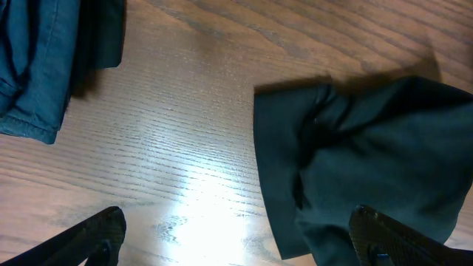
the dark fabric near x=372, y=148 distance from fingertips:
178 millimetres
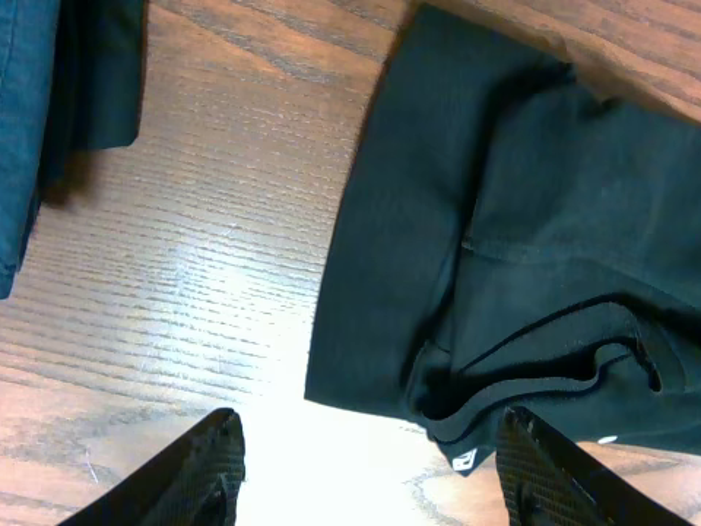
the dark fabric near x=580, y=275 distance from fingertips:
201 millimetres
